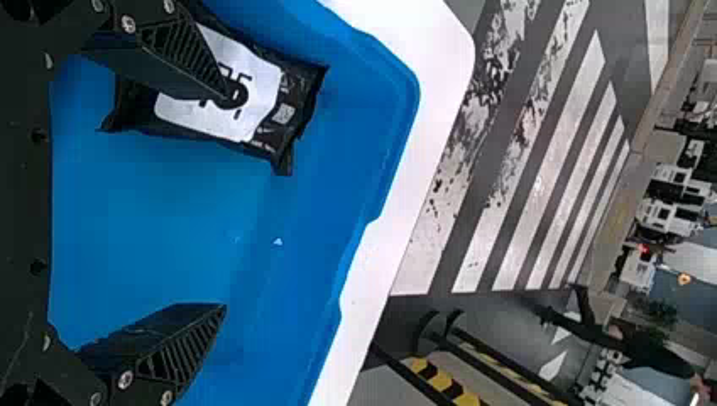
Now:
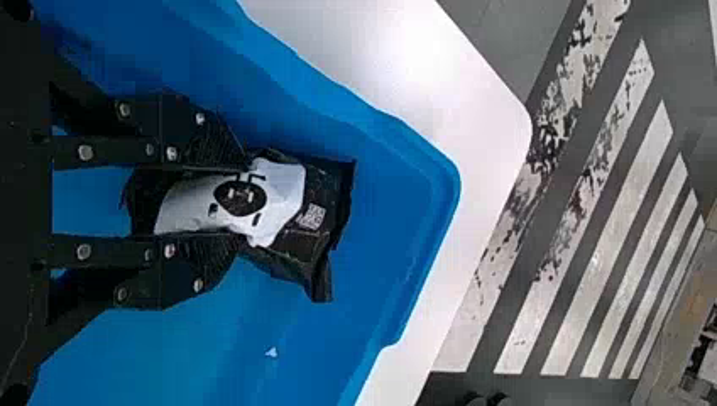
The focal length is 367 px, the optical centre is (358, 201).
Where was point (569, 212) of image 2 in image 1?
[513, 142]
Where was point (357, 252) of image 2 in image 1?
[341, 154]
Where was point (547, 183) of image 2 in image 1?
[493, 115]
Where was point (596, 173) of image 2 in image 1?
[537, 104]
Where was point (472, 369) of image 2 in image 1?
[433, 291]
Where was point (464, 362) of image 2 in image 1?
[425, 285]
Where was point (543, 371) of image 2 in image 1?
[494, 287]
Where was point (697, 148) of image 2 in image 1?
[627, 75]
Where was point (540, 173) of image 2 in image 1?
[487, 106]
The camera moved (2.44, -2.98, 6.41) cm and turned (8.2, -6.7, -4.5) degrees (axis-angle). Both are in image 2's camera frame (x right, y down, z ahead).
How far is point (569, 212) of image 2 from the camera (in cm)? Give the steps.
Same point in image 1: (513, 142)
Lens distortion: small
With the camera's turn undone = (513, 142) rotated by (-8.2, 6.7, 4.5) degrees = (567, 208)
Shift in y = 208 - 212 = -4 px, too small to triangulate
Depth by eye ≈ 226.2 cm
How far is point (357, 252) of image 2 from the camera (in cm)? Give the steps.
Same point in image 1: (341, 154)
Lens distortion: small
With the camera's turn undone = (341, 154) rotated by (-8.2, 6.7, 4.5) degrees = (386, 207)
Shift in y = 207 - 252 = -45 px
Pixels from centre = 207 - 201 = 6 px
Depth = (focal length * move down - pixels from centre * move ahead) / shift = (367 * (-2.98) - 6 * 6.41) / (-45) = (-1093.66 - 38.46) / (-45) = -1132.12 / (-45) = 25.2 cm
